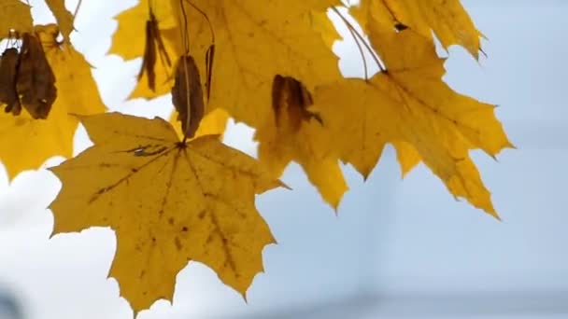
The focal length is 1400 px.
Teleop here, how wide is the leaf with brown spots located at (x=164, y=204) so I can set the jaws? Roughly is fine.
about 4 in
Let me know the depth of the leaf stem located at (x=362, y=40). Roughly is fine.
about 28 in
